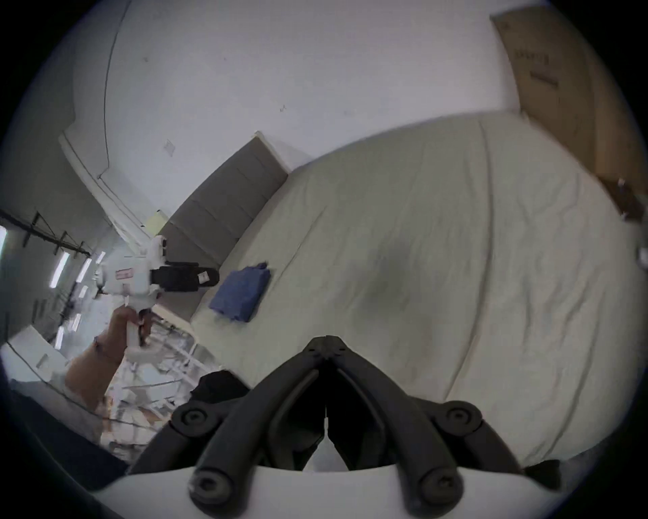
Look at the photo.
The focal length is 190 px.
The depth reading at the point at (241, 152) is ninety-eight centimetres.
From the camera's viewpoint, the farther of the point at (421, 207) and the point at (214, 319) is the point at (214, 319).
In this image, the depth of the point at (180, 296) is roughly seventy-two centimetres.
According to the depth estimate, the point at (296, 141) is one hundred nine centimetres from the camera.
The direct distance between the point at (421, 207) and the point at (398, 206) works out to six centimetres.
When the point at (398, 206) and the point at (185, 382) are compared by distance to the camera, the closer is the point at (398, 206).
